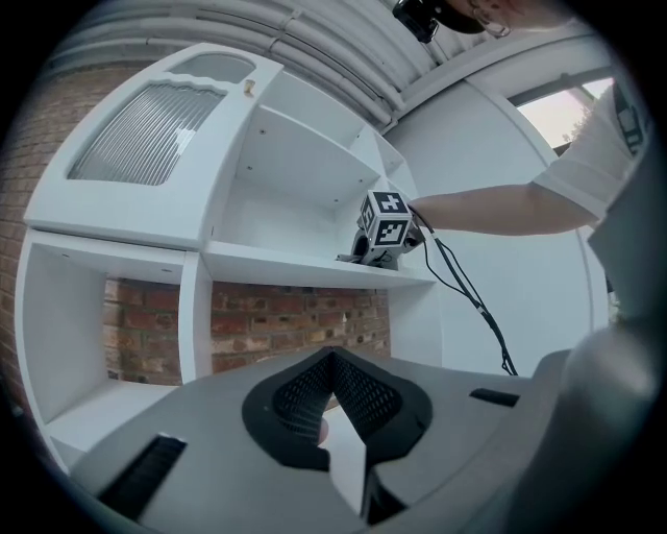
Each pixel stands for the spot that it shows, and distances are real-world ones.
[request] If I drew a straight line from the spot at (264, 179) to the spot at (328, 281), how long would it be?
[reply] 37.3cm
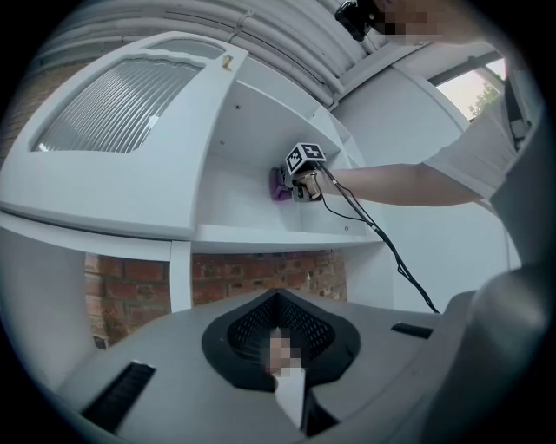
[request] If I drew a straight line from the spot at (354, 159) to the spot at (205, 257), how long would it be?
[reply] 63.8cm
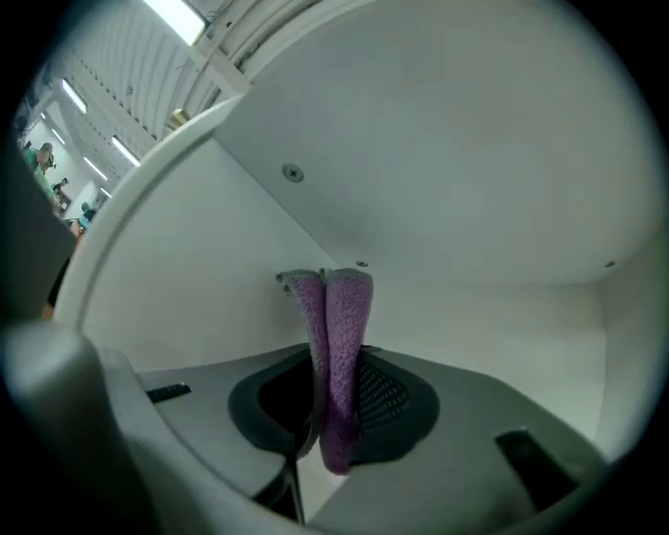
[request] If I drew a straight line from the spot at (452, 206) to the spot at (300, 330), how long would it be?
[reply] 17.4cm
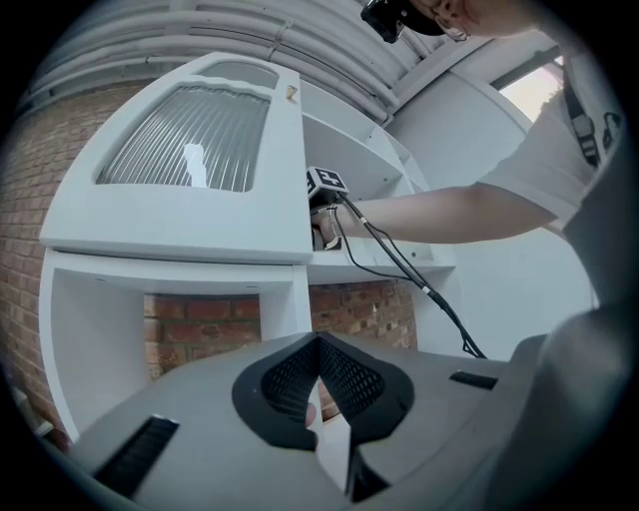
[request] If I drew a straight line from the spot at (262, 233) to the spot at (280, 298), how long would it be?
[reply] 8.8cm
